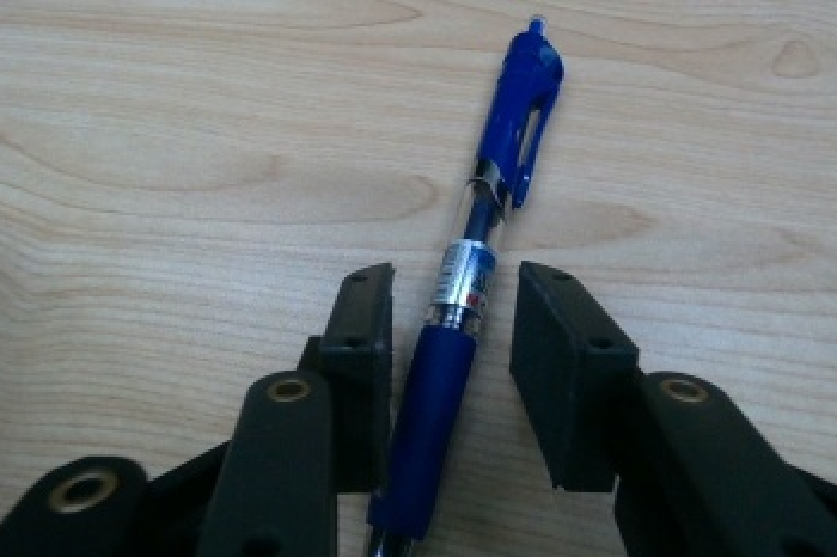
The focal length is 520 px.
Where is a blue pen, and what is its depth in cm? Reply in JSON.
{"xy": [402, 505], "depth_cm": 8.8}
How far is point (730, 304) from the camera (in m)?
0.113
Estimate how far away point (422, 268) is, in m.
0.121
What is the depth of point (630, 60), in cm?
14.4
